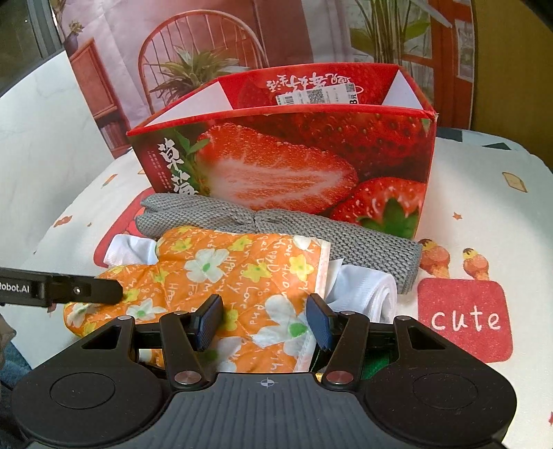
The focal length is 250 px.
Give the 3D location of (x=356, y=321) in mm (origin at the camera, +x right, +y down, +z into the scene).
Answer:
(33, 28, 87)

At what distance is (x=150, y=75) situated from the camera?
23.30 inches

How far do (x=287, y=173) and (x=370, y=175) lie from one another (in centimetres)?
6.9

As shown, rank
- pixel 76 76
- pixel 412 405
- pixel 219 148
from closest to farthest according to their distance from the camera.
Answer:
pixel 412 405
pixel 219 148
pixel 76 76

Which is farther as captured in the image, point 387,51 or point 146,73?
point 146,73

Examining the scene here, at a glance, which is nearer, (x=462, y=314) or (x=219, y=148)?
(x=462, y=314)

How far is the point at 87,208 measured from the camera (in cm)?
42.7

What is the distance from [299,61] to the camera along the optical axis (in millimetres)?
482

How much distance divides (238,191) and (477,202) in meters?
0.276

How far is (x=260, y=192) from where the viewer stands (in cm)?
23.9

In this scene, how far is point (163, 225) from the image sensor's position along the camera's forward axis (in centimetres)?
26.2

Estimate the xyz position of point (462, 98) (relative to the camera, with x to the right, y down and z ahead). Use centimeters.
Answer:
(44.4, -32.2, 38.2)

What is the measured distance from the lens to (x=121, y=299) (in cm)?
16.3

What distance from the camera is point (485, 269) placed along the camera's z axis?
17.2 centimetres

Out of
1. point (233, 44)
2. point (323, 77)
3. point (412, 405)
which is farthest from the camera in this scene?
point (233, 44)

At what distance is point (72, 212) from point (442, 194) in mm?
645

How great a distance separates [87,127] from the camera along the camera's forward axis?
862 millimetres

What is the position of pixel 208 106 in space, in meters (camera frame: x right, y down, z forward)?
(-0.086, -0.210, 0.356)

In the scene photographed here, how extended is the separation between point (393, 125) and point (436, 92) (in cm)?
46.6

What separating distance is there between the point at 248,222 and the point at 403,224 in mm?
141

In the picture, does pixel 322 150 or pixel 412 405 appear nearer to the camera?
pixel 412 405

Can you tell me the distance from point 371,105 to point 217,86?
32.1 cm

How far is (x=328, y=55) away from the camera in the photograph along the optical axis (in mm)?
450
